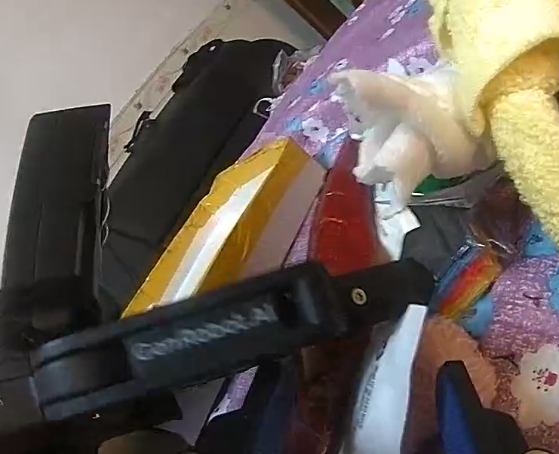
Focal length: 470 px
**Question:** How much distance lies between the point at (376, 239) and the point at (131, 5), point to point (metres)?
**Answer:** Somewhere around 1.770m.

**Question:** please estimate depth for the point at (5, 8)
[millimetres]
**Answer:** The point at (5, 8) sits about 1352mm away.

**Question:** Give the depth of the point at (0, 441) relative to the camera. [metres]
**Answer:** Close to 0.092m.

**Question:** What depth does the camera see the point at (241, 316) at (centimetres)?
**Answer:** I'd estimate 10.4cm.

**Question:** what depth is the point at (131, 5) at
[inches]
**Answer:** It's about 63.0in away.

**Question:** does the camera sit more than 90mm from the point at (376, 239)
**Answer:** Yes.

